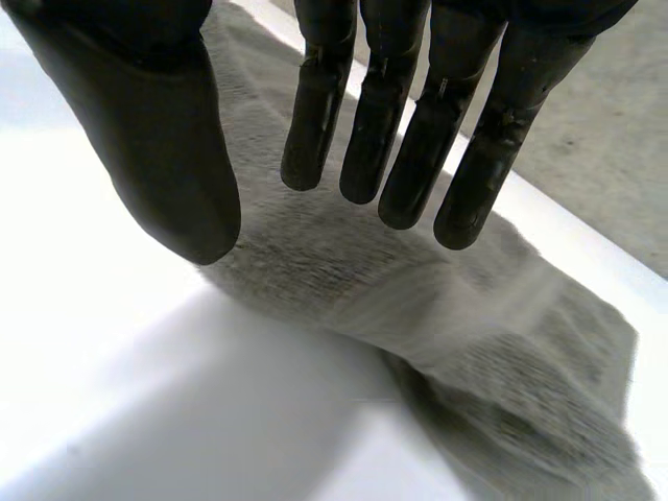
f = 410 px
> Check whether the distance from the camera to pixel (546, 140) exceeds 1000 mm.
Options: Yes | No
No
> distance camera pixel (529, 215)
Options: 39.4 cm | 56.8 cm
56.8 cm
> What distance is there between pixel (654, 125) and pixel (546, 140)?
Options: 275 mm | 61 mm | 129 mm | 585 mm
129 mm
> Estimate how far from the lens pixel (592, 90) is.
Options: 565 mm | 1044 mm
565 mm
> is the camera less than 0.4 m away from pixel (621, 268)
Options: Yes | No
No
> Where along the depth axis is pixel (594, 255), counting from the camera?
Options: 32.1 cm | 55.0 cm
55.0 cm
